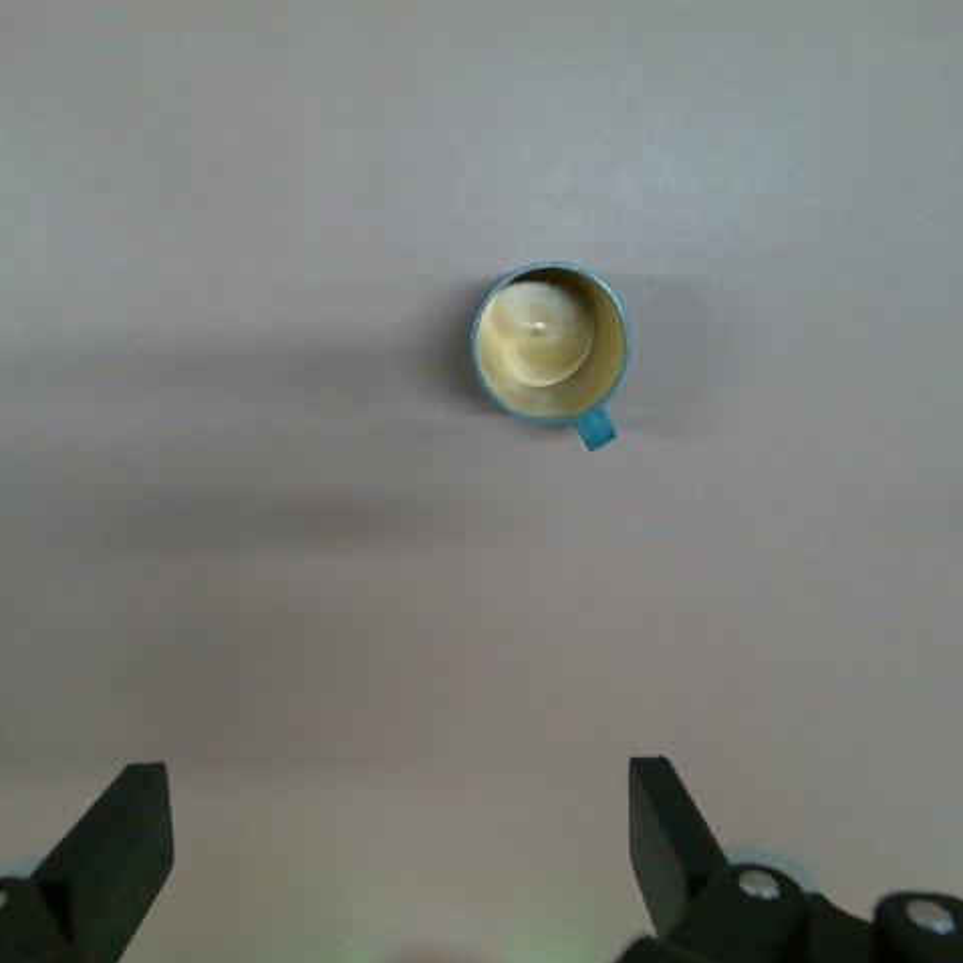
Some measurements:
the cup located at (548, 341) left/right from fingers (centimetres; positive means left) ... -7.4
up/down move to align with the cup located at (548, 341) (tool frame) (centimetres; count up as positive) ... 11.3
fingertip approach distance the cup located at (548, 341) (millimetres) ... 348
